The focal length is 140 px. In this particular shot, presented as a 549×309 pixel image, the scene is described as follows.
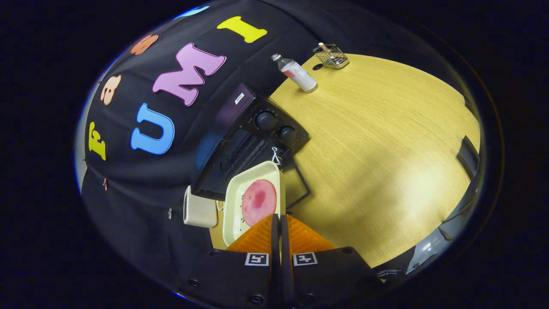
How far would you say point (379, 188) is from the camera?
206 millimetres

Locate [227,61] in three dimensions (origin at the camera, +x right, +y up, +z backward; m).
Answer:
(-0.269, 0.596, -0.524)

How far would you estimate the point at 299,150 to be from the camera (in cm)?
38.7

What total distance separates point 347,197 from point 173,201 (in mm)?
1030

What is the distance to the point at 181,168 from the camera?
2.598 feet

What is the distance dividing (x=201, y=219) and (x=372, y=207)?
24.83 inches

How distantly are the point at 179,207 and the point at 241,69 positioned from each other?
1051mm

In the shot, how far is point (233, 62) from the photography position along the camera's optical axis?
1.761ft

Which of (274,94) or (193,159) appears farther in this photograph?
(193,159)

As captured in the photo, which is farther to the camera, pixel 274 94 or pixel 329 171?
pixel 274 94

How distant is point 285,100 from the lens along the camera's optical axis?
525mm

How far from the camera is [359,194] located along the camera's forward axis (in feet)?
0.762

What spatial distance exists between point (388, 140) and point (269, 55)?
2.557 feet

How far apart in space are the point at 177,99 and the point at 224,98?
0.276m

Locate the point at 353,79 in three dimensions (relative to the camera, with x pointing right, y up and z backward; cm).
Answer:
(22.6, 28.0, -30.9)

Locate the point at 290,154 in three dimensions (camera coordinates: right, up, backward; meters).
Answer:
(0.029, 0.015, -0.341)

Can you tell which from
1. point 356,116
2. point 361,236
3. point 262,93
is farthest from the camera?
point 262,93

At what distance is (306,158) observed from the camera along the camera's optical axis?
361 millimetres

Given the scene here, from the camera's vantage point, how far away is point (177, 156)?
2.417 ft

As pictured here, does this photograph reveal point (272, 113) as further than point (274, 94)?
No

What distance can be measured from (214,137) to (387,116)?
40.2 cm

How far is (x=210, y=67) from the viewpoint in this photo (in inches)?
20.07

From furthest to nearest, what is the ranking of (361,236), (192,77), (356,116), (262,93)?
(262,93)
(192,77)
(356,116)
(361,236)
